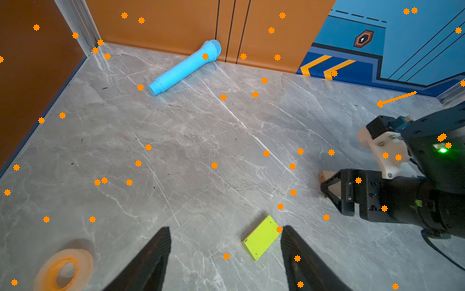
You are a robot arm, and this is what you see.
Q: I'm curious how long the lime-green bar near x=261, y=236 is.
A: 6.1 cm
